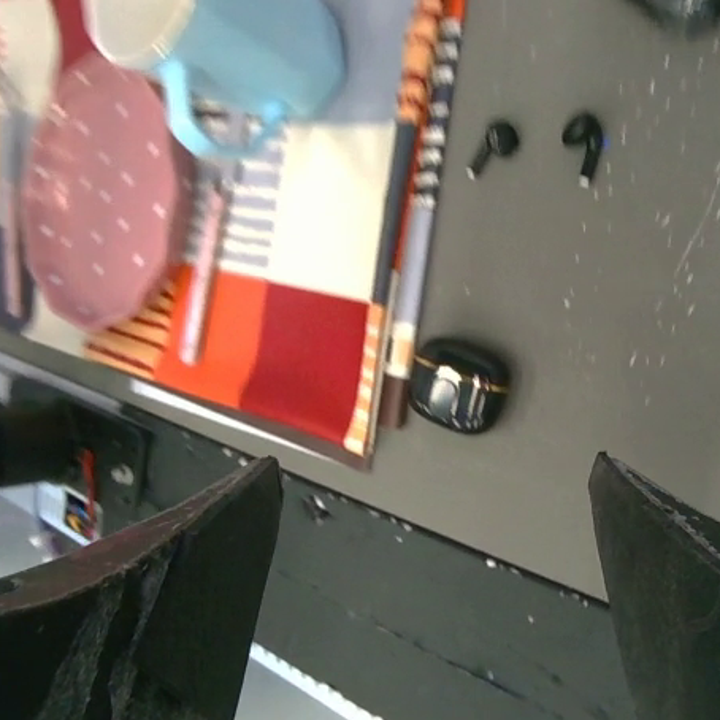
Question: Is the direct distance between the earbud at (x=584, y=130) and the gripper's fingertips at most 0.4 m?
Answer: Yes

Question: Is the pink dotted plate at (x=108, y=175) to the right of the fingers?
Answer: No

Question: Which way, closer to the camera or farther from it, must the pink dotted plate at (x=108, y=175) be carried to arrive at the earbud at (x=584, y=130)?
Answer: Closer

